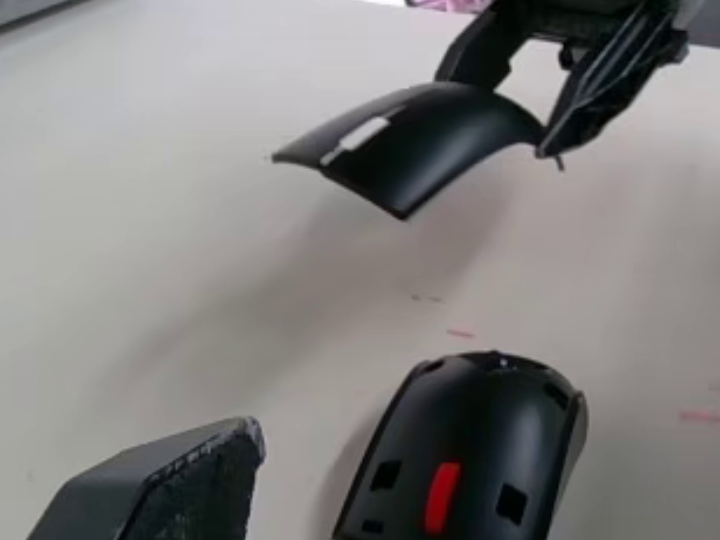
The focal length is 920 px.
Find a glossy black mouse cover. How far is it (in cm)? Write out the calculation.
Location: (475, 445)
Endpoints: (375, 435), (558, 499)
Size in the image = √((558 - 375)² + (499 - 435)²) = 194 px
Real size ≈ 5.7 cm
Distance = focal length × real size / size in the image = 920 × 5.7 / 194 = 27.0 cm
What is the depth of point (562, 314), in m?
0.377
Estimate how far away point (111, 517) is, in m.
0.071
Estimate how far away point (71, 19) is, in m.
0.717
